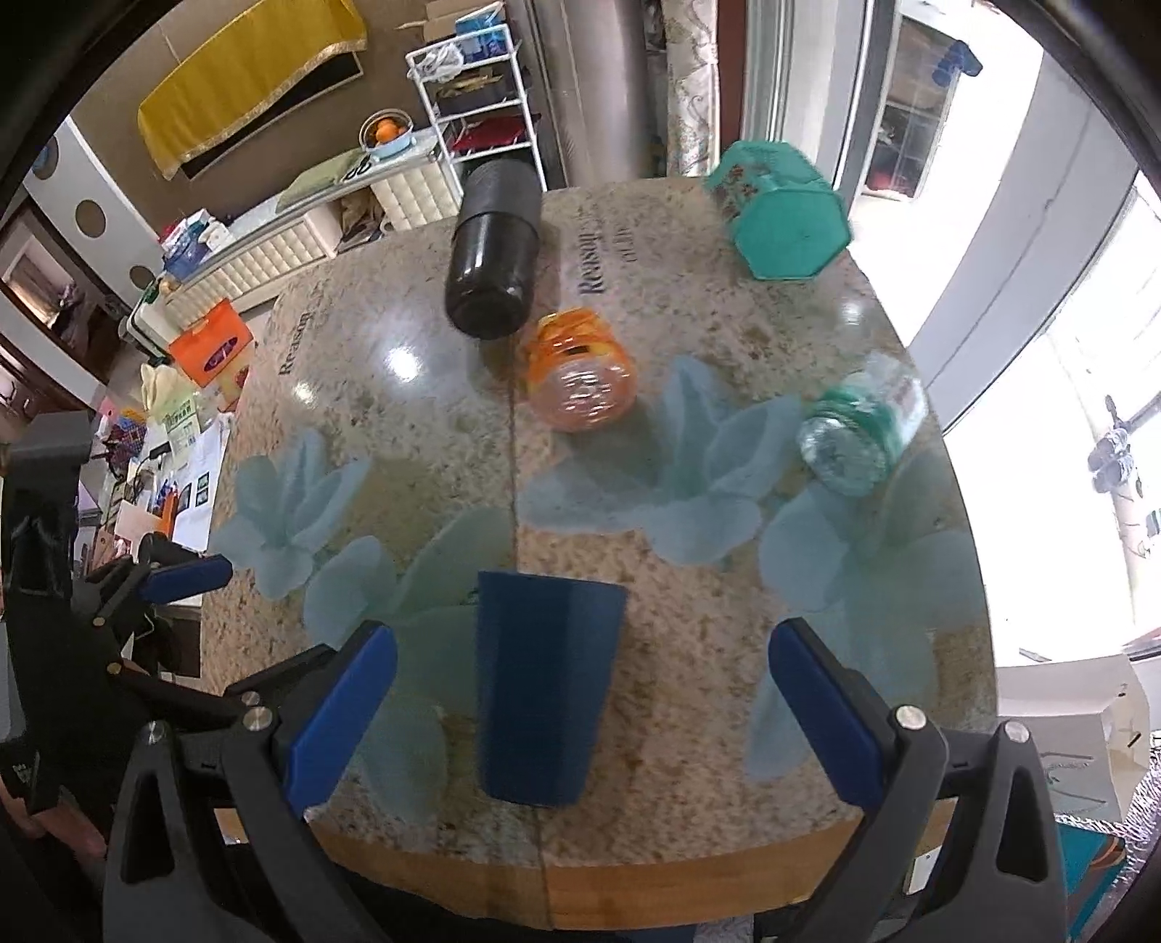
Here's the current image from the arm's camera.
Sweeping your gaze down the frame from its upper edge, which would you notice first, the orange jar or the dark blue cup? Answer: The orange jar.
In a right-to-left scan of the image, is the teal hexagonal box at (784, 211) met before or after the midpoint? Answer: Before.
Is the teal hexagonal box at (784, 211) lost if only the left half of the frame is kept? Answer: Yes.
